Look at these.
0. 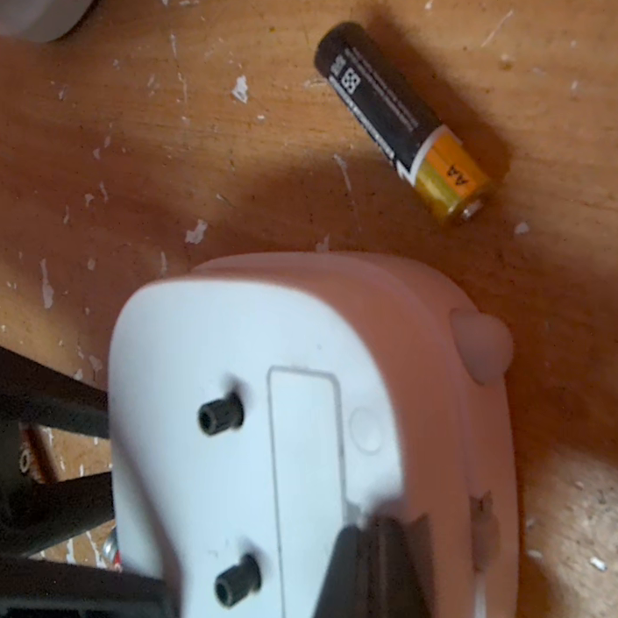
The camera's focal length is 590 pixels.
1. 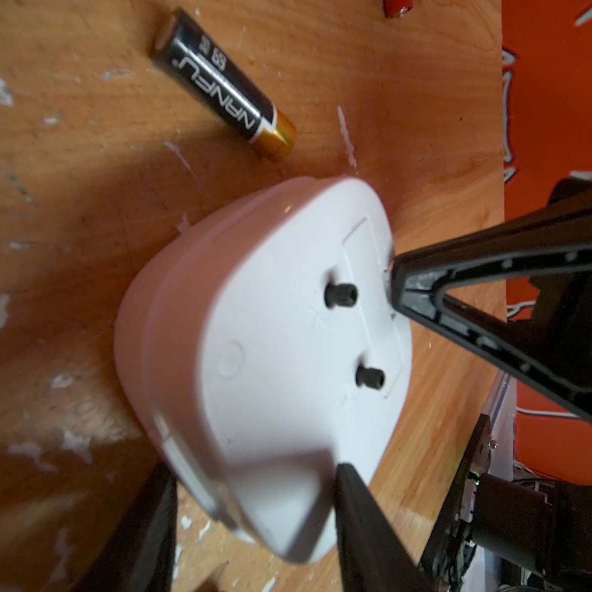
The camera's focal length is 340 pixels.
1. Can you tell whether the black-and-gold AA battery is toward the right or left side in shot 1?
left
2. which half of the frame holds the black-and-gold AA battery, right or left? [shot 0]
right
